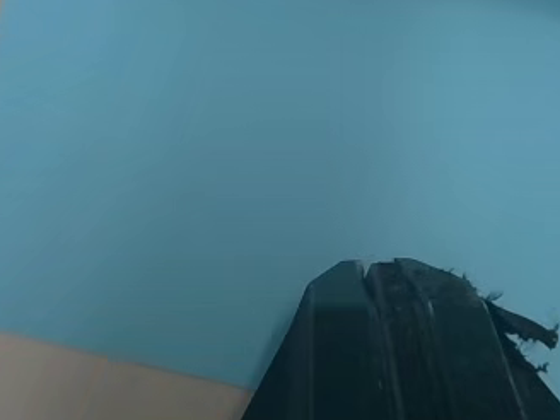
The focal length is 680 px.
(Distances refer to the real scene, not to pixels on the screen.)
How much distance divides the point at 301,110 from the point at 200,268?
0.030m

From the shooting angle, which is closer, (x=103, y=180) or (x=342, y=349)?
(x=342, y=349)

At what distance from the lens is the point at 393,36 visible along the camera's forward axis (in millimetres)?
113

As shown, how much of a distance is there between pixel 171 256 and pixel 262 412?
0.129 ft

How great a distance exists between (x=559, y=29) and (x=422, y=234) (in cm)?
4.5

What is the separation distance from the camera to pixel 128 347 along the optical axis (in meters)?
0.094

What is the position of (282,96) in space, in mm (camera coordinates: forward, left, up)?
(109, -1, 18)

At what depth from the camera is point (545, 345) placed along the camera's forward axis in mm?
92

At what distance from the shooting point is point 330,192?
4.04 inches

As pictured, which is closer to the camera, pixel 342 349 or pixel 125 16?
pixel 342 349

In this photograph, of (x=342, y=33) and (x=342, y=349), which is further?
(x=342, y=33)

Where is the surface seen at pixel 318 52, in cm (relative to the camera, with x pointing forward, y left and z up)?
(11.2, -0.6, 2.6)

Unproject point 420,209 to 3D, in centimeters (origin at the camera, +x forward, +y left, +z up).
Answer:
(10.2, -2.2, 0.0)

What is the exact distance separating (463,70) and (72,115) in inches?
2.49

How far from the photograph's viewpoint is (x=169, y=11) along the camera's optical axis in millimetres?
113

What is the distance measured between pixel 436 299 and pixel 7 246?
0.063m

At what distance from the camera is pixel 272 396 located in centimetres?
6.5

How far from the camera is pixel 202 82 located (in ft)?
0.358

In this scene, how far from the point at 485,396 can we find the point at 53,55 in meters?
0.084

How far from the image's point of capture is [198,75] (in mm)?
110

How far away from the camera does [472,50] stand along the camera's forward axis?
4.41 inches
